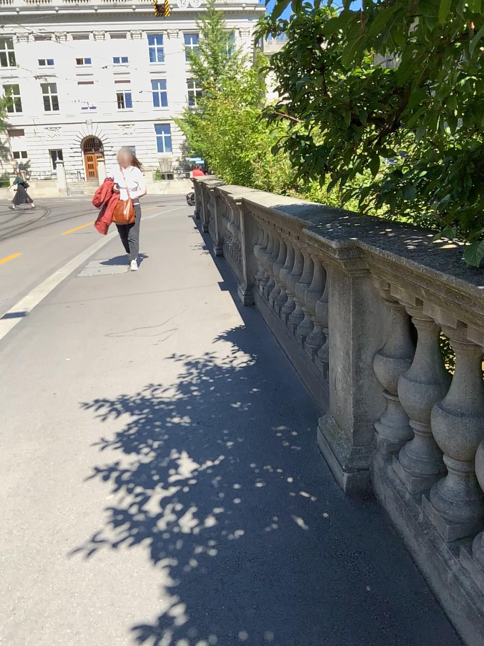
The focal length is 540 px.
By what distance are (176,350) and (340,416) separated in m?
2.06

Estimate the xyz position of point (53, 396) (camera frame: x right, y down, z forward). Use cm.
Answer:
(-121, 48, 341)

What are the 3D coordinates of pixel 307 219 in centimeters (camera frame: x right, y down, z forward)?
(32, -50, 264)

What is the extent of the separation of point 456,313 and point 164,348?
3.04 metres

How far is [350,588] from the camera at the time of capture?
5.71 feet

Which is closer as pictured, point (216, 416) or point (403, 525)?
point (403, 525)

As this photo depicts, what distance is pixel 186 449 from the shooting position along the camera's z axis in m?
2.67

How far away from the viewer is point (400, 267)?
1604 mm

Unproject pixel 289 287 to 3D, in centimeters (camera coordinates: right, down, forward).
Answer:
(32, -23, 371)

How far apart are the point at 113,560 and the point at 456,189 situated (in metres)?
1.81

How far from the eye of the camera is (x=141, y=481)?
242 cm

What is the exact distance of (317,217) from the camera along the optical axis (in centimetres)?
257

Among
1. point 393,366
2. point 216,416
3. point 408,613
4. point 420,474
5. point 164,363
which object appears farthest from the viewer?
point 164,363

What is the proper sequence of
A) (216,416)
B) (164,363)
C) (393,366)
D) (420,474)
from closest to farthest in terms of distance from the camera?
1. (420,474)
2. (393,366)
3. (216,416)
4. (164,363)

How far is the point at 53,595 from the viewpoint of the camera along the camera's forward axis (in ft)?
5.93

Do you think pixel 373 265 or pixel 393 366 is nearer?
pixel 373 265

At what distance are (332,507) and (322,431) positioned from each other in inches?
15.2

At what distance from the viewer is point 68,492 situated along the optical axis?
2.38 metres

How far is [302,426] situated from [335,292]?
92cm

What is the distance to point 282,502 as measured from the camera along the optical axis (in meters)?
2.20

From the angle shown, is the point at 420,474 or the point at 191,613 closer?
the point at 191,613

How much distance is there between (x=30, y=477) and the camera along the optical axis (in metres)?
2.52

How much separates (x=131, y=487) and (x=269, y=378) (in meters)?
1.33
